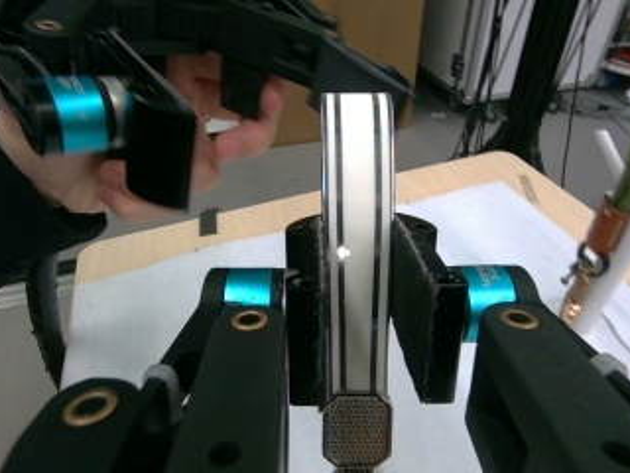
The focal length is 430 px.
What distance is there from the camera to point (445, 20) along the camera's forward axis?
79.39 inches

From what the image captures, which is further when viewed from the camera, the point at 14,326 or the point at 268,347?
the point at 14,326

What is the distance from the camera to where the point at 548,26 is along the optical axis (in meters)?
1.069

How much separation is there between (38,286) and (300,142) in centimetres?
167.1

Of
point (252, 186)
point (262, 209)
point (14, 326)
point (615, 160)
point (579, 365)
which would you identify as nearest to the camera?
point (579, 365)

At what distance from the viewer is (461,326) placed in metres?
0.074

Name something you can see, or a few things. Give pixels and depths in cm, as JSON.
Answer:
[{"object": "polished metal cylinder", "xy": [355, 237], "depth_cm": 8.9}]

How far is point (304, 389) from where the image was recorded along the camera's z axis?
8.1 centimetres

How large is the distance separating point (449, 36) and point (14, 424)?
7.151 feet

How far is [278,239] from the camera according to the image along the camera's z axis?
0.470 meters

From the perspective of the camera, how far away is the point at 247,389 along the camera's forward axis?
0.052 m

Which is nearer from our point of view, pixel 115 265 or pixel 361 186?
pixel 361 186

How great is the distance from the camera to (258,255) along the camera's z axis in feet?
1.481

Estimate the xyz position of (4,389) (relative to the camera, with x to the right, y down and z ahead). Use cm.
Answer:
(-76.5, 37.6, 104.4)

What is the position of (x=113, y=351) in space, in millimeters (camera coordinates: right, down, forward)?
(-174, 99, 366)

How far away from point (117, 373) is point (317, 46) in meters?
0.315

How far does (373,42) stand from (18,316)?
1.543 metres

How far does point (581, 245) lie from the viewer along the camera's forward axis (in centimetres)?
30.5
